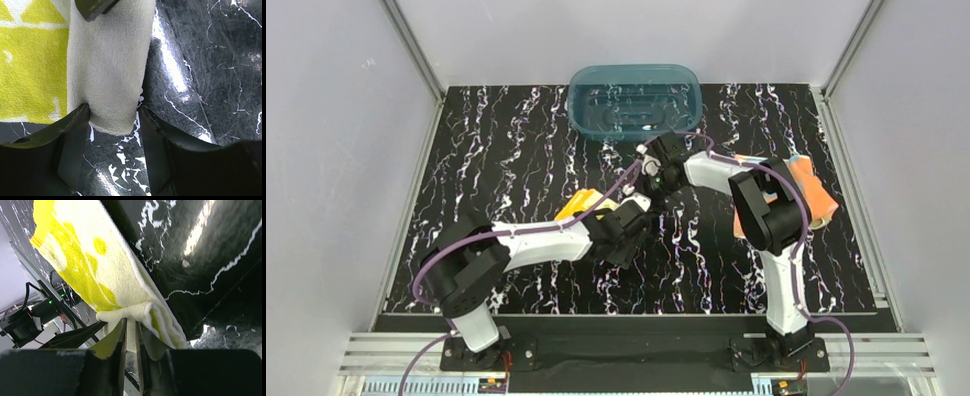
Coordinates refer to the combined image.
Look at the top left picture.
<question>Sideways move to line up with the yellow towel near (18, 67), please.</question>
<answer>My estimate is 7.2 cm left.</answer>
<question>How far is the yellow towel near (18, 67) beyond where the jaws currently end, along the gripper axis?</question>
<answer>Around 1.7 cm forward.</answer>
